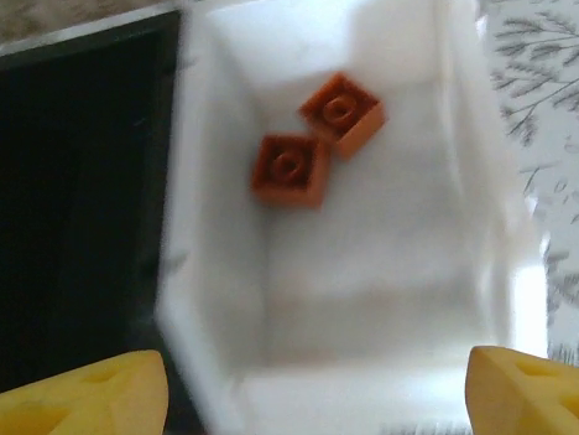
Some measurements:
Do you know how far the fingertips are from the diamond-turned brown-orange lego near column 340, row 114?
Around 6.7 in to the diamond-turned brown-orange lego near column 340, row 114.
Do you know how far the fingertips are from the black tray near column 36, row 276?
Around 8.4 in to the black tray near column 36, row 276.
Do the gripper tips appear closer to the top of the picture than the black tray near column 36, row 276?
No.
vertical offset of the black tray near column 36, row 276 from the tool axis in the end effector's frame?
For the arm to point straight at the black tray near column 36, row 276, its up/down shift in gripper coordinates is 3.0 in down.
